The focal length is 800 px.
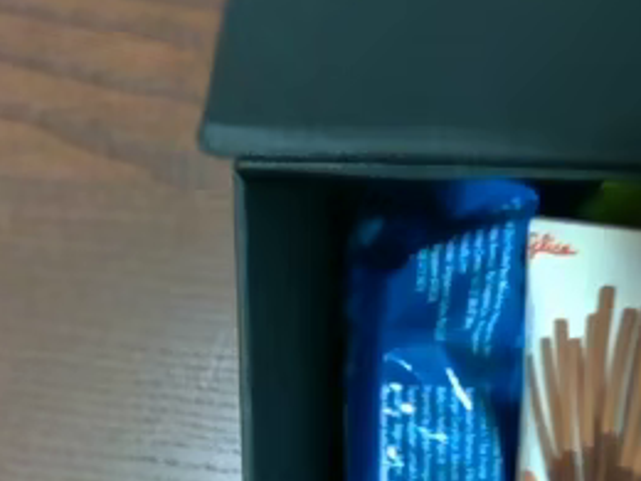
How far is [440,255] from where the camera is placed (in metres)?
0.172

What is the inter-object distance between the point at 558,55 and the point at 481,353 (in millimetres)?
68

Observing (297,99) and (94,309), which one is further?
(94,309)

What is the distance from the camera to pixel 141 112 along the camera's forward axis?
0.233 meters

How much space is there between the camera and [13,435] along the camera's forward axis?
0.253 metres

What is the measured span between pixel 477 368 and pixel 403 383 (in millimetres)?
16

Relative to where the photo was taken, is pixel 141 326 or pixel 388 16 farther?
pixel 141 326

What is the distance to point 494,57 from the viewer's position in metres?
0.130

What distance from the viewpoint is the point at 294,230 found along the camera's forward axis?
16.1 centimetres

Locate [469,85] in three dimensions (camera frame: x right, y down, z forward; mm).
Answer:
(24, -25, 129)

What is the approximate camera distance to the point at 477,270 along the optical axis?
168 millimetres

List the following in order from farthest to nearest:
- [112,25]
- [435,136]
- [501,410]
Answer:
[112,25], [501,410], [435,136]

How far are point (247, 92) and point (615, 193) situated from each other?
0.249 feet

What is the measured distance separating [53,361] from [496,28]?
0.559 feet

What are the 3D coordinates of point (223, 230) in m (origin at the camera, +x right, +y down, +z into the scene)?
(-0.025, -0.002, 0.229)

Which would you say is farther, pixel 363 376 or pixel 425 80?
pixel 363 376

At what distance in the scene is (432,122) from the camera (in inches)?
5.03

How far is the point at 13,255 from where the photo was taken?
0.814 ft

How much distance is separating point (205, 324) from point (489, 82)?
0.129m

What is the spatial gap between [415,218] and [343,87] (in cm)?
5.2

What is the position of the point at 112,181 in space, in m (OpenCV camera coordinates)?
(-0.055, -0.015, 0.237)

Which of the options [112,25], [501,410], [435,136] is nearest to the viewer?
[435,136]

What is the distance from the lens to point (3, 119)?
0.245 metres
